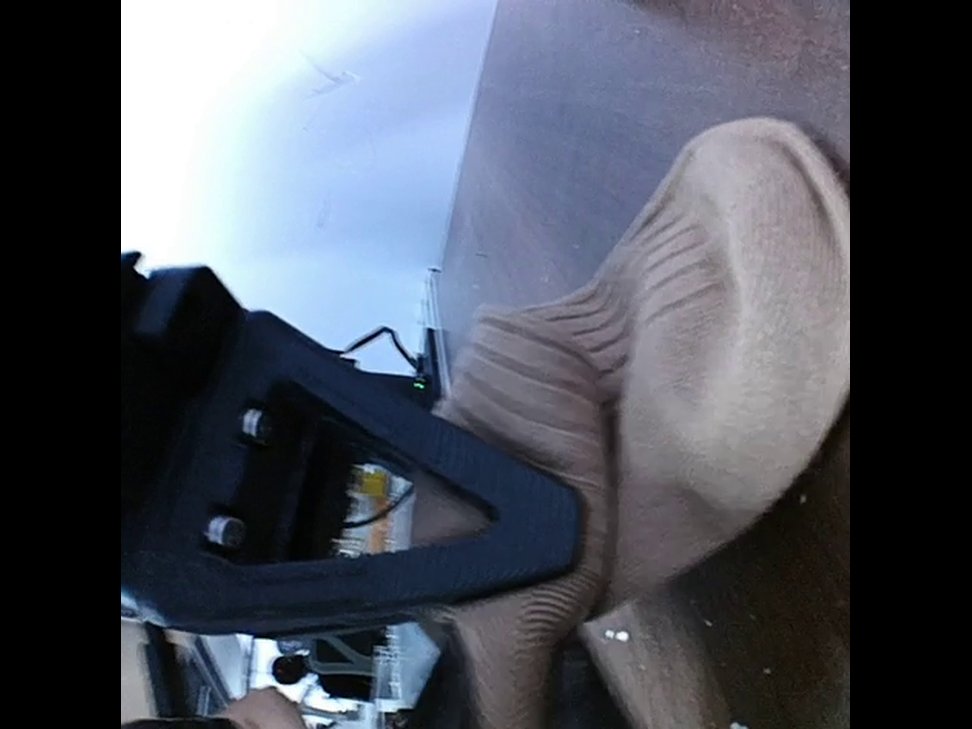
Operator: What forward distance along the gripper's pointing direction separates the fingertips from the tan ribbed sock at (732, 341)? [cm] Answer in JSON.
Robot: {"estimate_cm": 1.4}
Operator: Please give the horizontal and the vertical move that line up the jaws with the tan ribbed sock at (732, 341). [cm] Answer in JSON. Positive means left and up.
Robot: {"left_cm": -3.5, "up_cm": 5.8}
